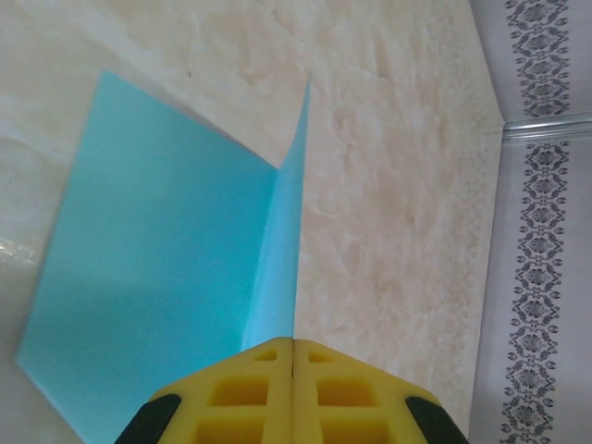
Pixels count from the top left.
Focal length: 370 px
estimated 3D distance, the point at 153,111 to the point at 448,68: 40.1 centimeters
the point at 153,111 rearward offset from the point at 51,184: 2.6 centimeters
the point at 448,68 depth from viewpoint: 42.8 centimeters
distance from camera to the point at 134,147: 13.6 centimeters
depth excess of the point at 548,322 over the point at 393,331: 29.1 centimeters
